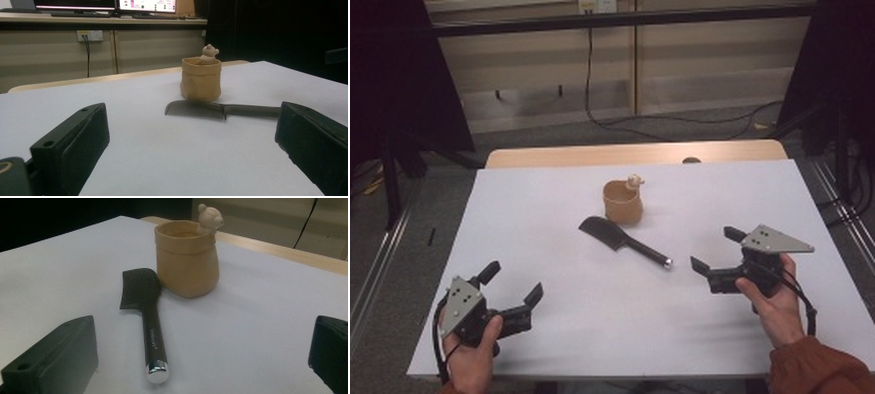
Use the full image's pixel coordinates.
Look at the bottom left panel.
In this image, is the tan cup near [187, 256] narrower than 0.03 metres? (yes/no) no
